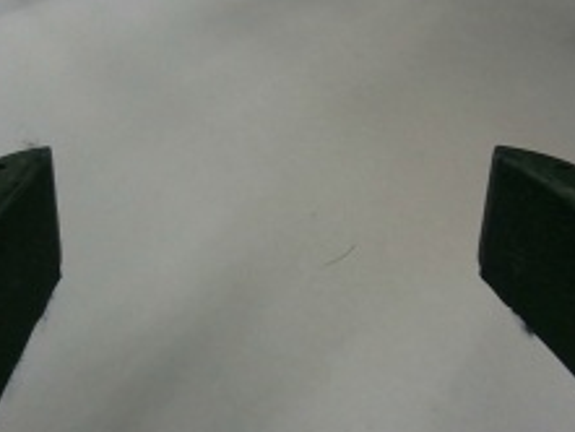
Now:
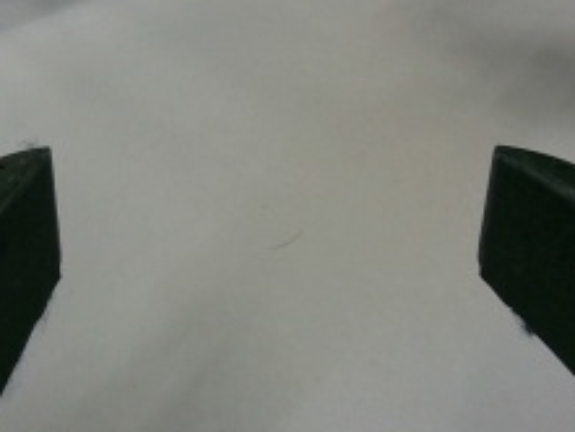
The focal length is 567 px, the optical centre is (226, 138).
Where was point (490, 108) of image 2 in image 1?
[572, 101]
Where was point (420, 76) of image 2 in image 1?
[492, 62]
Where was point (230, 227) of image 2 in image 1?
[274, 241]
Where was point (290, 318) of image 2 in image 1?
[340, 354]
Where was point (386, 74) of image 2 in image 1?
[453, 59]
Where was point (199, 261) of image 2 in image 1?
[237, 281]
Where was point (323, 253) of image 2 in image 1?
[380, 275]
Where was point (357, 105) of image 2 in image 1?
[420, 96]
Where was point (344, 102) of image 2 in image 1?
[406, 93]
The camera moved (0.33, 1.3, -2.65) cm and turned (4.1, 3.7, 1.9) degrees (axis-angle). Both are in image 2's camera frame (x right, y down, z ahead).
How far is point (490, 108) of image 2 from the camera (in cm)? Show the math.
Match in image 1: (572, 101)
Lens distortion: small
Corrected for the turn = (572, 101) rotated by (-4.1, -3.7, -1.9) degrees = (522, 132)
Disparity in x = 522 - 490 = 32 px
Pixels from centre = 522 - 226 = 296 px
Depth = (focal length * move right - pixels from centre * move ahead) / disparity = (567 * 0.33 - 296 * (-2.65)) / 32 = (187.11 - (-784.4)) / 32 = 971.51 / 32 = 30.4 cm
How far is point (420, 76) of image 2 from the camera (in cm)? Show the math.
Match in image 1: (492, 62)
Lens distortion: small
Corrected for the turn = (492, 62) rotated by (-4.1, -3.7, -1.9) degrees = (445, 97)
Disparity in x = 445 - 420 = 25 px
Pixels from centre = 445 - 226 = 219 px
Depth = (focal length * move right - pixels from centre * move ahead) / disparity = (567 * 0.33 - 219 * (-2.65)) / 25 = (187.11 - (-580.35)) / 25 = 767.46 / 25 = 30.7 cm
